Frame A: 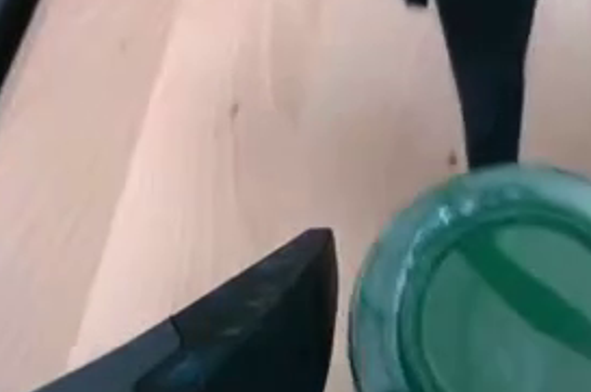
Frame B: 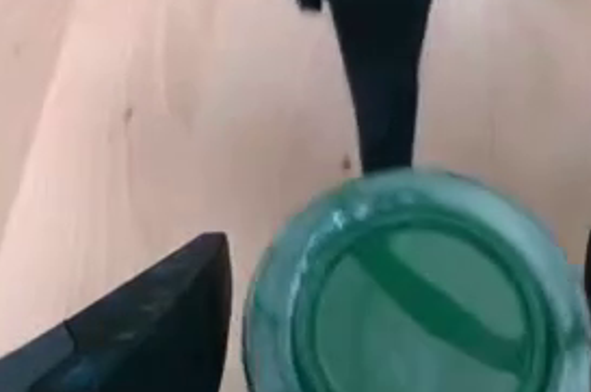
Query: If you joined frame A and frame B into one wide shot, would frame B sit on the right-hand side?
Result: yes
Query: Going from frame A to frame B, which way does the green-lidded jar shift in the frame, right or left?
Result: left
